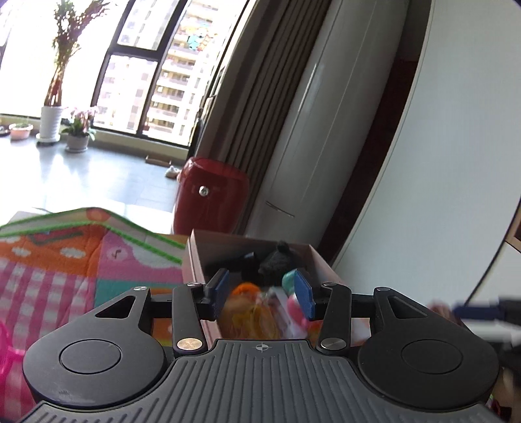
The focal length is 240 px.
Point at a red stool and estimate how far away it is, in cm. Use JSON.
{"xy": [212, 195], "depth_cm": 78.8}
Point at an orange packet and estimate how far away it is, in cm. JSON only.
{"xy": [247, 309], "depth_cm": 22.4}
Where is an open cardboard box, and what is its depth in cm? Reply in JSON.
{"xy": [194, 260], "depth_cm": 25.9}
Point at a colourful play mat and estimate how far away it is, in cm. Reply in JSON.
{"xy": [65, 260], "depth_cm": 23.2}
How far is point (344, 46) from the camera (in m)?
0.717
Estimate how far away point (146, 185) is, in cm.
189.1
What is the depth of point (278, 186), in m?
0.959
